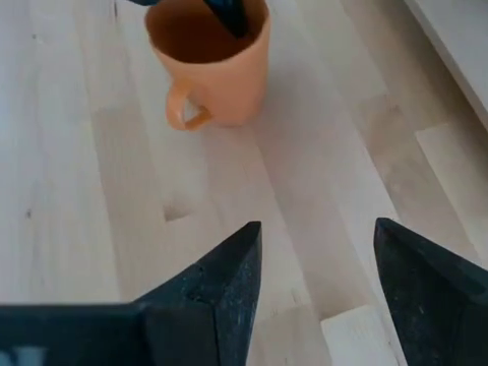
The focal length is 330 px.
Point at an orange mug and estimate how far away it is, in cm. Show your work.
Location: (222, 93)
Endpoints: (164, 65), (266, 65)
Size in the image = 266 − 164 = 102 px
Real size ≈ 7.5 cm
Distance from the camera = focal length × real size ÷ size in the image = 330 × 7.5 ÷ 102 = 24.3 cm
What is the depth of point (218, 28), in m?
0.263
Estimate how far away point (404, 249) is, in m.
0.085
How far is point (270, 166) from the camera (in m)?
0.291
